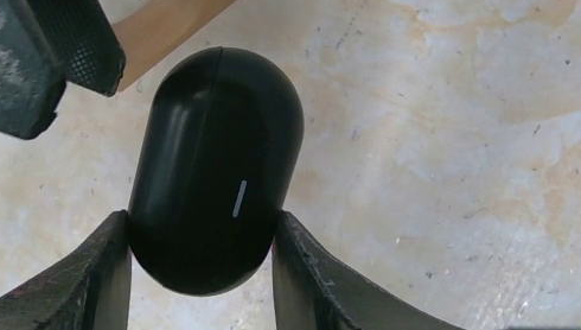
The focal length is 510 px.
Which is the far one, the spot at x=369, y=185 or the spot at x=49, y=95? the spot at x=369, y=185
Please tell me the depth of the spot at x=512, y=271 as seen from the camera. (in inches) 8.7 inches
What's the depth to the spot at x=473, y=169? (in inches) 8.8 inches
How much is the distance from the spot at x=473, y=169 to the spot at x=546, y=179? (in inches) 1.1 inches
How far into the scene is the spot at x=237, y=204, counting from the camera? (in inches) 5.1 inches
is the spot at x=146, y=44 closer than 16 inches to the camera yes
What's the depth to the spot at x=546, y=179? (in inches) 8.6 inches
Distance, the spot at x=369, y=185 to the spot at x=512, y=271? (in inches) 2.6 inches
